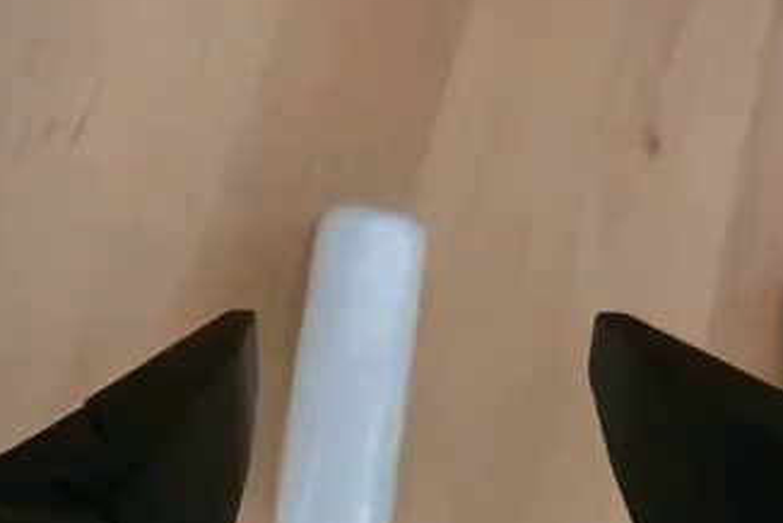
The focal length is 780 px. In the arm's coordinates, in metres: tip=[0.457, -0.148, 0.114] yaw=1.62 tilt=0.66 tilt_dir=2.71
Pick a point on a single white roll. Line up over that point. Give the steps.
Single white roll: at (355, 384)
Going straight down, the gripper lands at: (261, 366)
Gap right in the picture: about 0.019 m
Gap up in the picture: about -0.005 m
Picture right, in the arm's axes = (cos(yaw), sin(yaw)) = (cos(1.62), sin(1.62)) = (-0.049, 0.999)
Picture up, in the arm's axes = (-sin(yaw), cos(yaw)) = (-0.999, -0.049)
Move = gap right * picture right + gap up * picture up = 0.019 * (-0.049, 0.999) + (-0.005) * (-0.999, -0.049) = (0.004, 0.019) m
Goal = tip + move = (0.457, -0.148) + (0.004, 0.019) = (0.461, -0.129) m
Distance to move = sqrt(0.004^2 + 0.019^2) = 0.019 m
Already lined up (within 0.02 m)? 0.019 < 0.02, so yes
